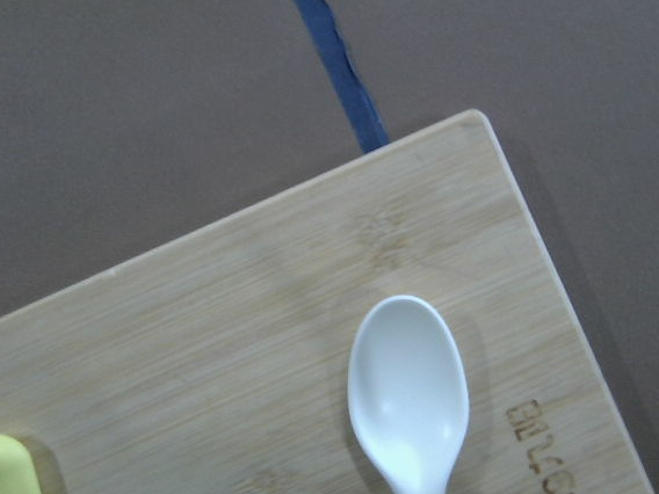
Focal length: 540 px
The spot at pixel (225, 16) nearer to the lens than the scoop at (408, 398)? No
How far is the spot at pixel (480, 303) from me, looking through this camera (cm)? 16.6 cm
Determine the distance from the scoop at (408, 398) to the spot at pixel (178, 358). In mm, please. 72 mm
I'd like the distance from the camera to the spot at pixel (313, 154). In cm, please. 18.4 cm
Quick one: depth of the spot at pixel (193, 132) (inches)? 7.3 in
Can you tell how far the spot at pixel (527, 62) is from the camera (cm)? 18.4 cm
